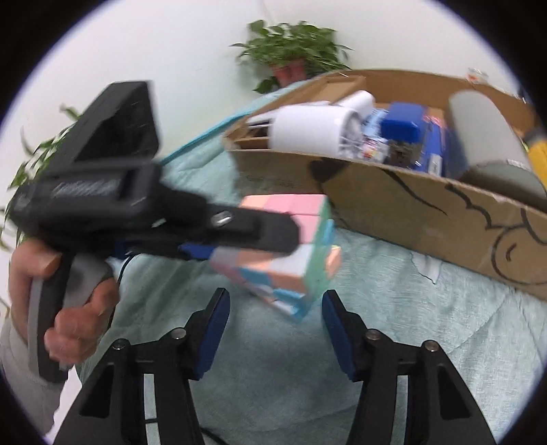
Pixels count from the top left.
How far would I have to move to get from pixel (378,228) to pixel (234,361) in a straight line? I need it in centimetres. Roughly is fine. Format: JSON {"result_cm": 14}
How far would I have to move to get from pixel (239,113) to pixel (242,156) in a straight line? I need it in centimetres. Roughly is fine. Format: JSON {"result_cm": 38}
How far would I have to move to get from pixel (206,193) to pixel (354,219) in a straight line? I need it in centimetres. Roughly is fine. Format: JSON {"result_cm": 22}
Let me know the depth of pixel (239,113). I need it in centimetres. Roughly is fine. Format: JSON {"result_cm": 47}
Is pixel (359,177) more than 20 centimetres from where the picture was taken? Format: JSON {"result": false}
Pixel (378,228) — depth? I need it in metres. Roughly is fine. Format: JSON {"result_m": 0.14}
